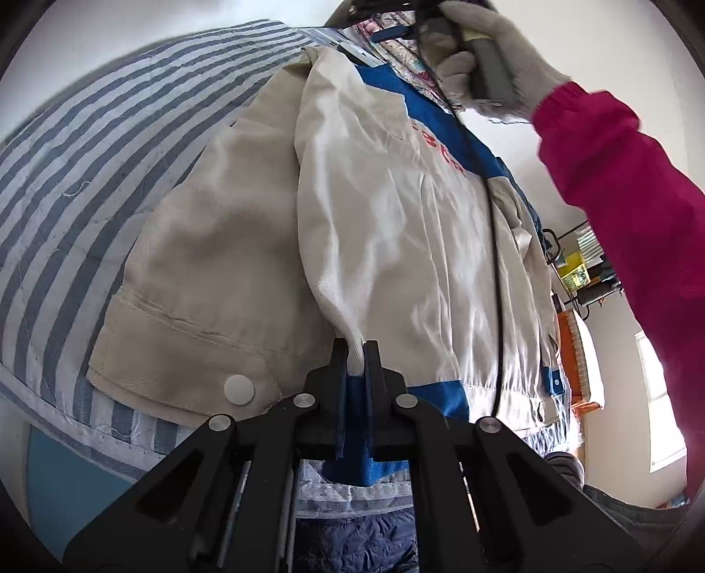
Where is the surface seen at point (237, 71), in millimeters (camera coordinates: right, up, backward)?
(-130, 237, -225)

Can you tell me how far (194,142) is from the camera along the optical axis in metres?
0.157

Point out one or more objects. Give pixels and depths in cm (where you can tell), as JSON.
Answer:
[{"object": "striped bedcover", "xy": [88, 176]}, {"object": "white snap", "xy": [240, 390], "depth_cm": 10.4}, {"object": "cream jacket", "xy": [397, 221]}]

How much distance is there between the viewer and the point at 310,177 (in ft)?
0.523

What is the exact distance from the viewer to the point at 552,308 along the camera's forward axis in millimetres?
506

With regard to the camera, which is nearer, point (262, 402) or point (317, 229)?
point (262, 402)

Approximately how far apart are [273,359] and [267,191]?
0.099 metres

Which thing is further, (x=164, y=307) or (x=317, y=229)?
(x=317, y=229)

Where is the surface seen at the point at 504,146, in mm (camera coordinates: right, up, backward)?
(1171, 1029, -1704)

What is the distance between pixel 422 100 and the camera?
594mm

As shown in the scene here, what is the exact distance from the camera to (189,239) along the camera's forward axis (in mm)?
114

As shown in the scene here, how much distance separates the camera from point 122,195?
0.368ft

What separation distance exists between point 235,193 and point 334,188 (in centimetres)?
6.4

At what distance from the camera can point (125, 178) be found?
0.380 feet

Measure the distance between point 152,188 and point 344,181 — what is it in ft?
0.420

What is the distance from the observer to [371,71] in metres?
0.492

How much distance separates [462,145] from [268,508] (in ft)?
2.563

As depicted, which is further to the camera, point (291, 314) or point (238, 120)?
point (238, 120)
